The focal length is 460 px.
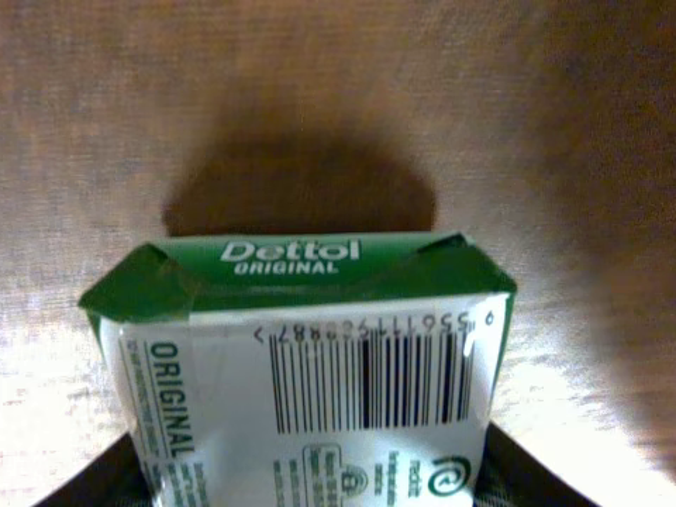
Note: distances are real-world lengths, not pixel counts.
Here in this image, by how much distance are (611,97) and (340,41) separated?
0.045m

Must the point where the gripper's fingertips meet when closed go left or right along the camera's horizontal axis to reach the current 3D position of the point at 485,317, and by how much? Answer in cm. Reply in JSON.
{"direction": "right", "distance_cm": 2.4}

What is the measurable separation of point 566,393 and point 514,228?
0.043 meters

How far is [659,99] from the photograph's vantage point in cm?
7.5

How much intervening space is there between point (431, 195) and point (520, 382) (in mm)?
48

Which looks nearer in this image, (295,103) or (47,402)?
(295,103)

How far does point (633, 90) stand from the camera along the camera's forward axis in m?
0.074

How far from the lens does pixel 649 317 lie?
0.306 ft

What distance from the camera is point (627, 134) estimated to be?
3.04 inches

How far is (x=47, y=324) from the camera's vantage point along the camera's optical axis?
8.7cm

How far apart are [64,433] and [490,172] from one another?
0.345 feet

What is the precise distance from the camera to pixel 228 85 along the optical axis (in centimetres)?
7.1

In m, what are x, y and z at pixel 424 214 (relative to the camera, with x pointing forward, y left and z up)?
(0.081, -0.015, 0.007)

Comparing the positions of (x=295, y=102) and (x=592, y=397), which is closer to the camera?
(x=295, y=102)

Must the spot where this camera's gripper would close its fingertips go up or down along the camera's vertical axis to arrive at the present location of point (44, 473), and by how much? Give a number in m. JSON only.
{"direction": "down", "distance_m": 0.018}

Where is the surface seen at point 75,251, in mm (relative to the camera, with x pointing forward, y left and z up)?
(81, 48, 0)

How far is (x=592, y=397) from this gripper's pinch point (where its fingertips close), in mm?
61

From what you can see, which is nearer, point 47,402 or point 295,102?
point 295,102

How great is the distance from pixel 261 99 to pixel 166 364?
0.139ft

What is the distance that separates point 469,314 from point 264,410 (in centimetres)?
3.0

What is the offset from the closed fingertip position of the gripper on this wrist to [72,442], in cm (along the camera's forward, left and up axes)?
(0.6, 5.6, -0.9)

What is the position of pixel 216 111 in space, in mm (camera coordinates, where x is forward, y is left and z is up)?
(73, 20, 23)

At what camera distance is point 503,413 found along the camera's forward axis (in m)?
0.102

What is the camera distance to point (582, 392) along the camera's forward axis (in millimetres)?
101

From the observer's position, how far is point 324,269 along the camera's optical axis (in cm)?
6.6
